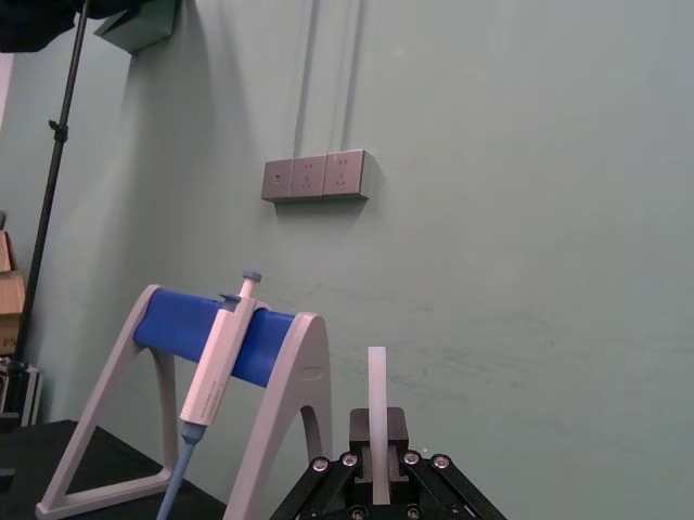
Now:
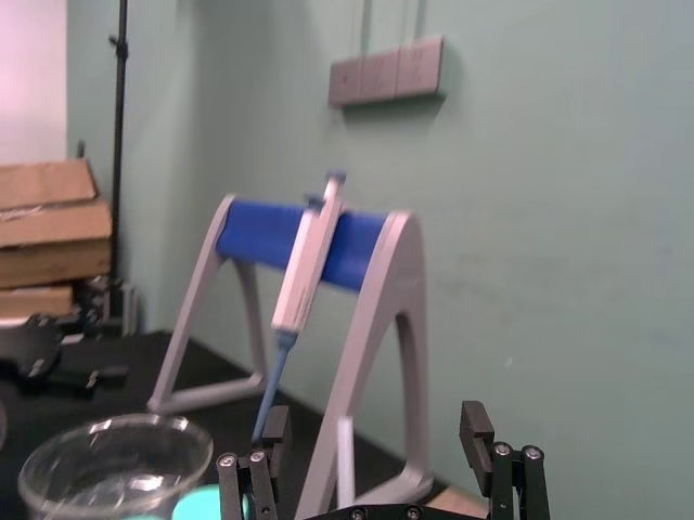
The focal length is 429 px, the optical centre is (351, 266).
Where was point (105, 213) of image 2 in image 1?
[19, 289]
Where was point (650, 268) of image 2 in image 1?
[540, 359]
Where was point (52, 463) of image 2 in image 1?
out of view
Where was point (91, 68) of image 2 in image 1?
[26, 143]
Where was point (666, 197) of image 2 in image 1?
[548, 298]
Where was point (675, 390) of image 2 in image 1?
[567, 475]
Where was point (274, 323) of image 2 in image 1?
[182, 417]
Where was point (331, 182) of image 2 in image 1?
[246, 283]
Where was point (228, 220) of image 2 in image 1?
[148, 309]
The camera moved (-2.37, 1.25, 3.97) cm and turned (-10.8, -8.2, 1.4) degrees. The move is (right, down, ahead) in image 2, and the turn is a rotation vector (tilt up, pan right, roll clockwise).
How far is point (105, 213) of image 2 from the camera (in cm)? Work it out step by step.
In image 1: (19, 289)
Lens distortion: small
Corrected for the turn = (19, 289) rotated by (10.8, 8.2, -1.4) degrees = (106, 216)
Parallax in y = 216 - 213 = 3 px, too small to triangulate
Depth ≈ 167.1 cm
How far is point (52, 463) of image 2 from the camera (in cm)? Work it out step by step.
In image 1: out of view, so can't triangulate
Depth ≈ 23.9 cm
